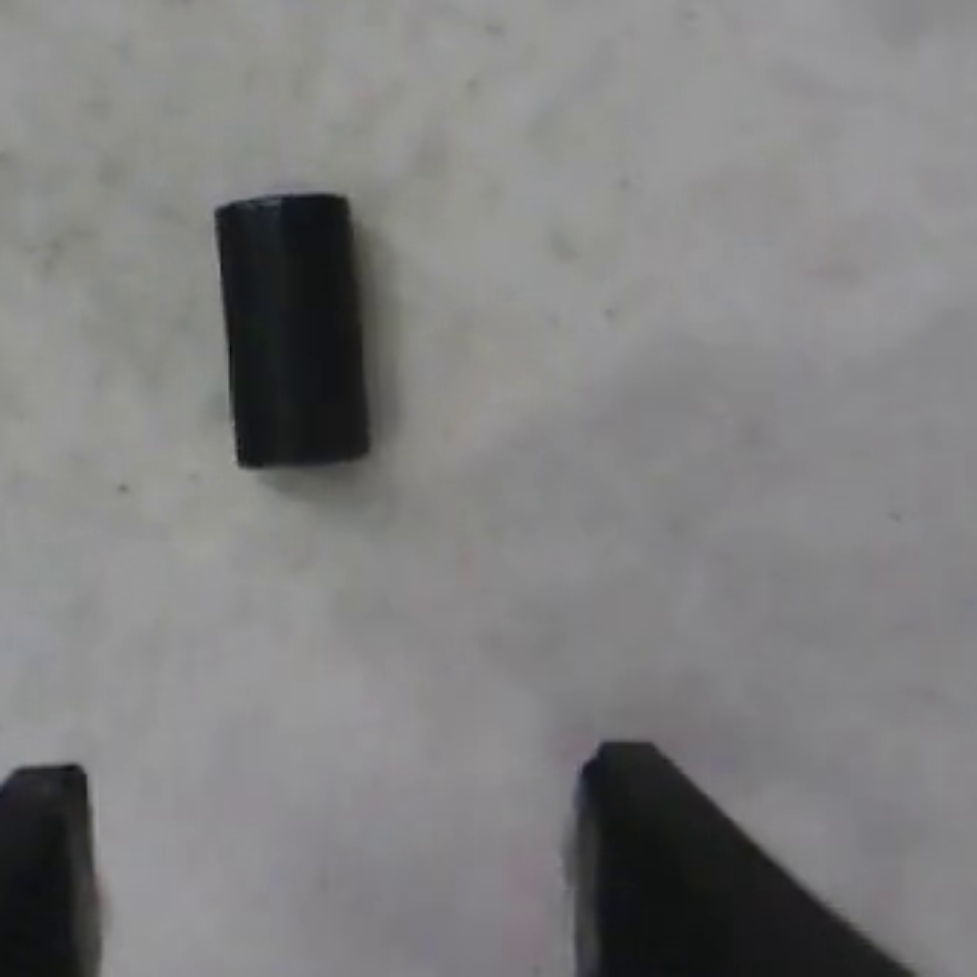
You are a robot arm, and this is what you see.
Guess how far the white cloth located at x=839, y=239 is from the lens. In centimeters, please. 19 centimeters
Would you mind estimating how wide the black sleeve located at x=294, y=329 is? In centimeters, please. 2 centimeters
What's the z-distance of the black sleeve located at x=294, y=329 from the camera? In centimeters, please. 19 centimeters
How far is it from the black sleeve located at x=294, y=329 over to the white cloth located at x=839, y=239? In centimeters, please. 7 centimeters
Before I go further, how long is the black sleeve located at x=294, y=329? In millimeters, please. 35 millimeters
